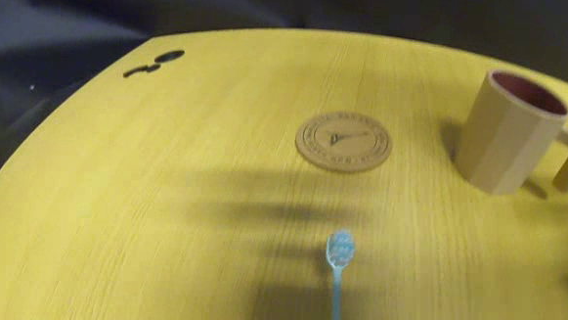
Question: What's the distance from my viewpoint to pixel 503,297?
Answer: 154 mm

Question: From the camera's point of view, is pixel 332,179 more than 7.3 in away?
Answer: Yes

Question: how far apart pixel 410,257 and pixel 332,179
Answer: 98 mm

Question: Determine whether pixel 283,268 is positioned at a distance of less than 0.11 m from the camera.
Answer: No

